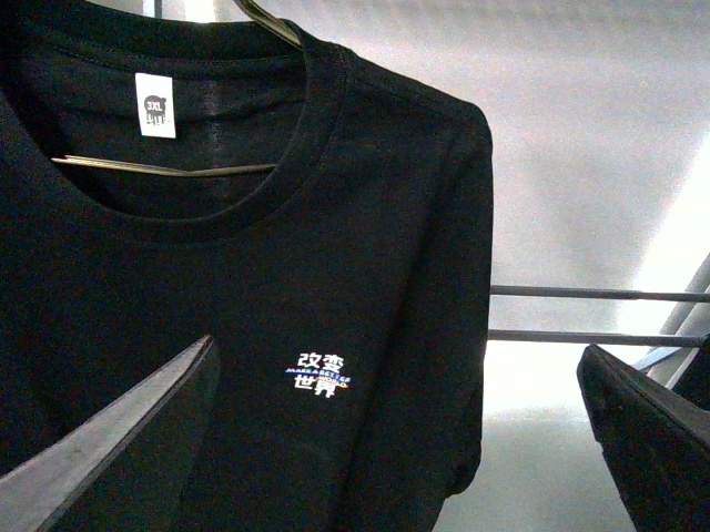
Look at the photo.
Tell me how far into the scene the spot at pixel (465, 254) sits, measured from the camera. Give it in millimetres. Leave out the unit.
288
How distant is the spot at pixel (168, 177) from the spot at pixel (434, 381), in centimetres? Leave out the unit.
23.3
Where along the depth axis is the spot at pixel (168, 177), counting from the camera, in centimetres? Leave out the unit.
25.7
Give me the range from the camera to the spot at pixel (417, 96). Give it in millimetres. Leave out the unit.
240
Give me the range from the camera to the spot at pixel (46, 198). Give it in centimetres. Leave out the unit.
24.0
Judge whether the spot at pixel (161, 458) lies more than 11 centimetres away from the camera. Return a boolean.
False
